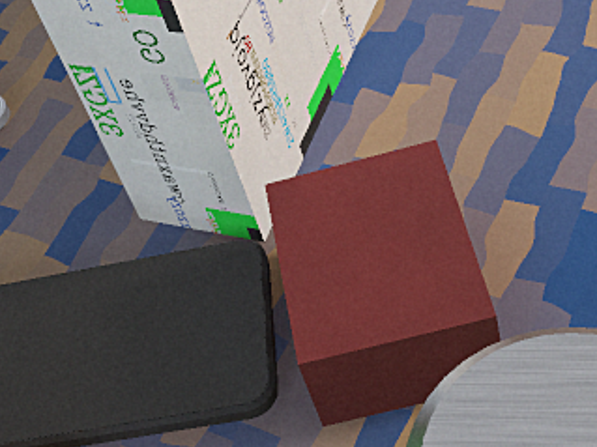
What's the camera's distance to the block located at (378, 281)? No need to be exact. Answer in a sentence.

The block located at (378, 281) sits about 359 millimeters away.

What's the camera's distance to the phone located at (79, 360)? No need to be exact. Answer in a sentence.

The phone located at (79, 360) sits about 401 millimeters away.

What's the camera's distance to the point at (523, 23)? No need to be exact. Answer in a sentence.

The point at (523, 23) sits about 470 millimeters away.

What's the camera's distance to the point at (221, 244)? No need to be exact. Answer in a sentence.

The point at (221, 244) sits about 420 millimeters away.

